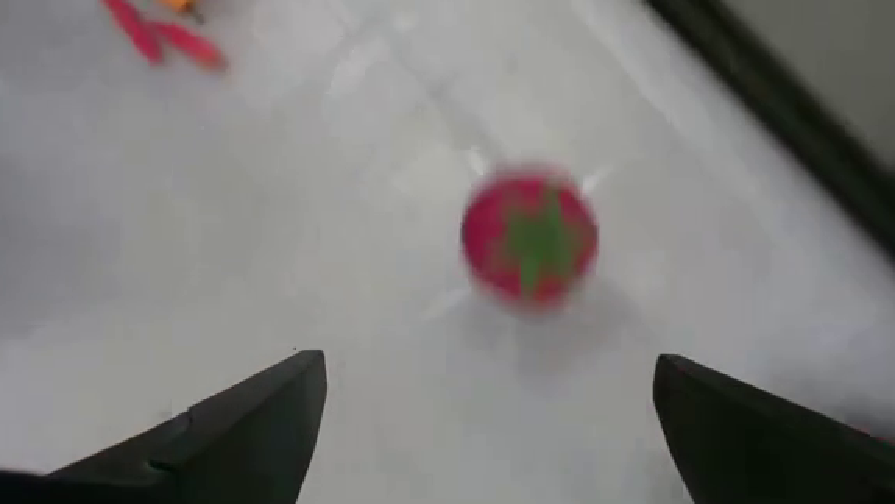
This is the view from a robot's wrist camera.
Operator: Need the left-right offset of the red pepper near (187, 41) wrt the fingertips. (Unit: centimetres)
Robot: 17.6 left
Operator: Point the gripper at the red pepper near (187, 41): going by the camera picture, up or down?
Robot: up
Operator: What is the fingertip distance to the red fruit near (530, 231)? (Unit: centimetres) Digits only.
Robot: 12.1
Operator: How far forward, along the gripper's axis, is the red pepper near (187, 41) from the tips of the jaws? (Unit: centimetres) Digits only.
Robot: 25.5
